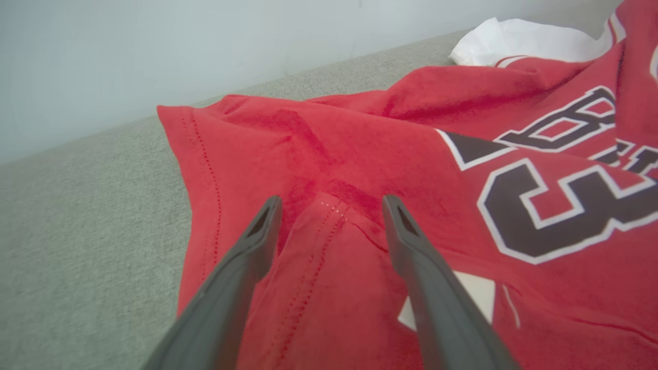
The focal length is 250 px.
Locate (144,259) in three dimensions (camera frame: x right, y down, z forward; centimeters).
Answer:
(-9.1, 3.2, 11.9)

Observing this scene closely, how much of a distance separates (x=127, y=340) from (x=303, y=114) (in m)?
0.145

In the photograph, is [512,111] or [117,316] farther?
[512,111]

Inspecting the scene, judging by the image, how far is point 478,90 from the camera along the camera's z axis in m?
0.153

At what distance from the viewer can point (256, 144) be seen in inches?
6.16

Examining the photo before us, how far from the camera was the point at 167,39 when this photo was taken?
0.934 feet

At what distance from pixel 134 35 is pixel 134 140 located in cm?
19.1

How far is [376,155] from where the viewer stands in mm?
138

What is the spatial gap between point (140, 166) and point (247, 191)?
0.081m

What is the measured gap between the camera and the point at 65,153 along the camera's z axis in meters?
0.172

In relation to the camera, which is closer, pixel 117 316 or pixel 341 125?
pixel 117 316

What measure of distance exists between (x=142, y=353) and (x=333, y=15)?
39.4 cm

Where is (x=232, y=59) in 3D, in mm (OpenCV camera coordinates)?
(-131, -183, 327)

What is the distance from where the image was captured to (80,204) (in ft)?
0.462

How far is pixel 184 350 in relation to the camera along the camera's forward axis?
0.173 ft

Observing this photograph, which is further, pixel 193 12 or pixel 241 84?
pixel 241 84

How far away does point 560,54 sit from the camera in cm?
21.1
